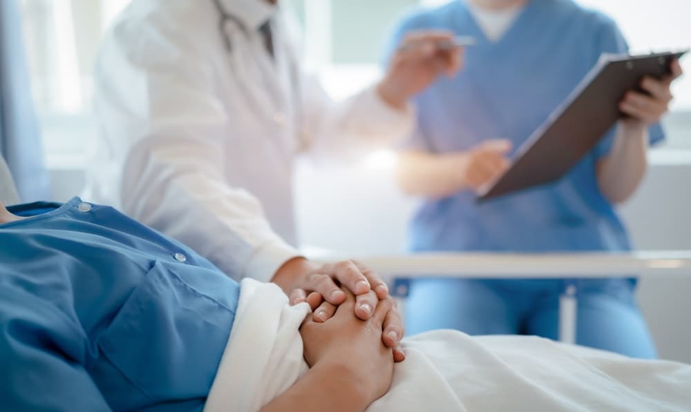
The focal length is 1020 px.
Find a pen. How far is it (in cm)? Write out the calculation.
Location: (447, 43)
Edge pixels: (401, 47), (477, 41)
Apparent size = sqrt((477 - 401)^2 + (47 - 41)^2) = 76 px
Real size ≈ 13.5 cm
Distance = focal length * real size / apparent size = 1020 * 13.5 / 76 = 181.2 cm
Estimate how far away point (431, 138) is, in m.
2.030
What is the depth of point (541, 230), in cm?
191.3
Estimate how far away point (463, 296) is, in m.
1.789
